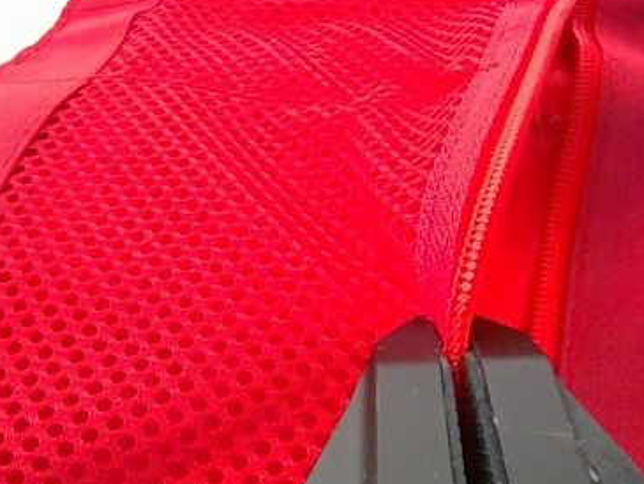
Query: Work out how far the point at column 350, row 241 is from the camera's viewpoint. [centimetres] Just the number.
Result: 12.4
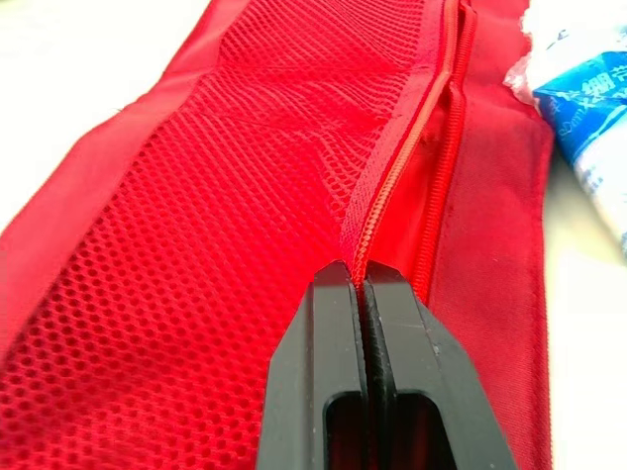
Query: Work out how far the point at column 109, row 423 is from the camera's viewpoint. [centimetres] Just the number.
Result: 9.8
